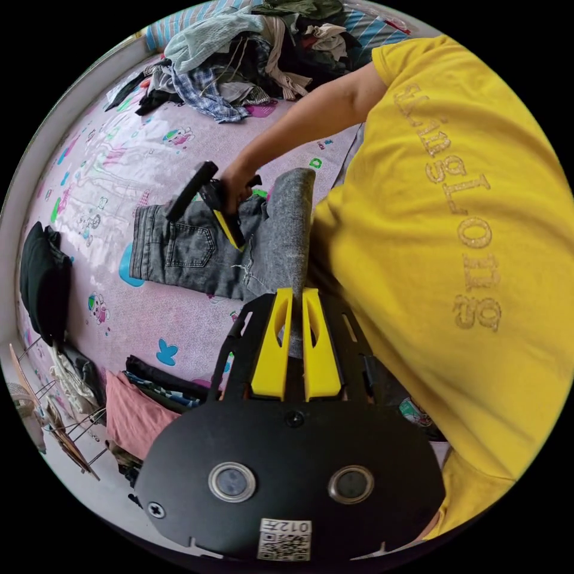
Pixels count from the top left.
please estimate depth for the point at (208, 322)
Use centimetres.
48.0 cm

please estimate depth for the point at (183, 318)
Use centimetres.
46.3 cm

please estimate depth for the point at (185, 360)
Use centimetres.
47.3 cm

